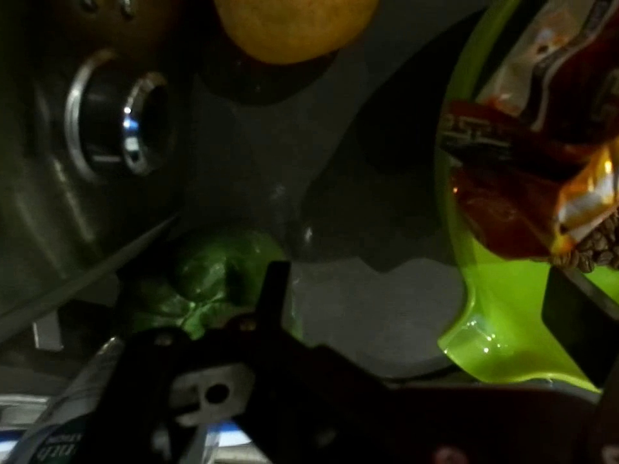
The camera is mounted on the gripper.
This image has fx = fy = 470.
[request] What distance separates the green pepper at (204, 277) from the camera, in centimetres? A rough figure will do. Reply in plain English.
[reply] Looks like 20 cm.
[request] Determine the distance from the surface at (472, 252) to the surface at (506, 196). Give it in centimetres. A rough figure will do. Reply in plain English.
[reply] 5 cm
[request] How far from the camera would you say the green bowl at (514, 315) is, in centimetres? A rough figure will do. Reply in plain English.
[reply] Maybe 21 cm.
[request] farther from camera: the surface at (506, 196) or the surface at (472, 252)? Reply in plain English.
[reply] The more distant is the surface at (472, 252).
[request] In this photo, does the surface at (169, 25) lie less than 14 cm from the point the shot was taken from? (Y/N)
[reply] N.
[request] Work out how far the surface at (566, 417) is from the surface at (191, 276). Give it in centimetres. A rough figure will do. Reply in plain English.
[reply] 15 cm
[request] Relative to the camera, is the surface at (21, 148) farther off than the surface at (566, 417)? (Y/N)
[reply] Y.
